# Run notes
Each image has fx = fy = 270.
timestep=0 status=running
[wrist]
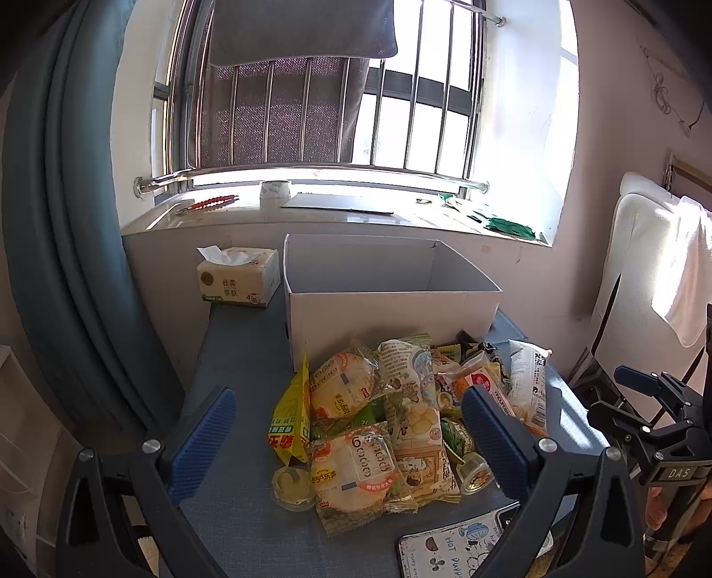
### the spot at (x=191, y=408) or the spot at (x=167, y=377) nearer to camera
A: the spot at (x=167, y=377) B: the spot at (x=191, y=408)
B: the spot at (x=191, y=408)

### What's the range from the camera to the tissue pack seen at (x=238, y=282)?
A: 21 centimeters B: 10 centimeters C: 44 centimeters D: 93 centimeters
C: 44 centimeters

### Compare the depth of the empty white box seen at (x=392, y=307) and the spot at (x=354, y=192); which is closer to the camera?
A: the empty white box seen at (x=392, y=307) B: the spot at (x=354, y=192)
A: the empty white box seen at (x=392, y=307)

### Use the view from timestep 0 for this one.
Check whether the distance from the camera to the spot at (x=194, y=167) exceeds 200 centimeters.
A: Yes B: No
B: No

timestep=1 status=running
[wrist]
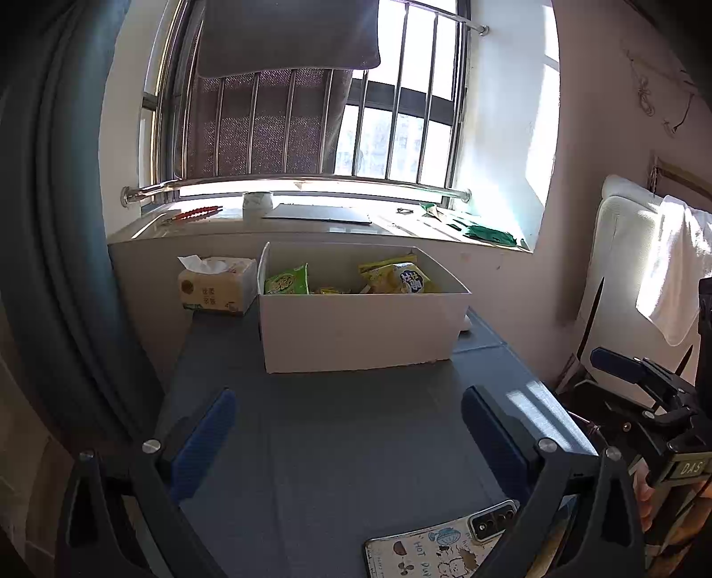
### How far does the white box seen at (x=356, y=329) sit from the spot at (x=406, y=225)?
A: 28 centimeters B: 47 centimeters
B: 47 centimeters

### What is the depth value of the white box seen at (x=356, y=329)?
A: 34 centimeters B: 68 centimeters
A: 34 centimeters

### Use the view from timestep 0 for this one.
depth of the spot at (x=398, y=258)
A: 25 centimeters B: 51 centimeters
B: 51 centimeters

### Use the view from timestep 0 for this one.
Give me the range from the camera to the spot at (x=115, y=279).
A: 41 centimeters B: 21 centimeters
A: 41 centimeters

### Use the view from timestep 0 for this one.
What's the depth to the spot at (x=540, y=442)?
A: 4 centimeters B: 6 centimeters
B: 6 centimeters

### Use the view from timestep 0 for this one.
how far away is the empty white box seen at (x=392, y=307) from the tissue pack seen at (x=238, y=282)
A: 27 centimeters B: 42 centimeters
A: 27 centimeters

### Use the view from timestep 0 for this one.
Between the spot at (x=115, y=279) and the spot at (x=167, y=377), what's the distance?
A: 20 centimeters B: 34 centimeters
B: 34 centimeters

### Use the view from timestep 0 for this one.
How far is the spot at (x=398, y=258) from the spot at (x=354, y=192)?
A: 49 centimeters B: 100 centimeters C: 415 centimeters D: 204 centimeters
A: 49 centimeters

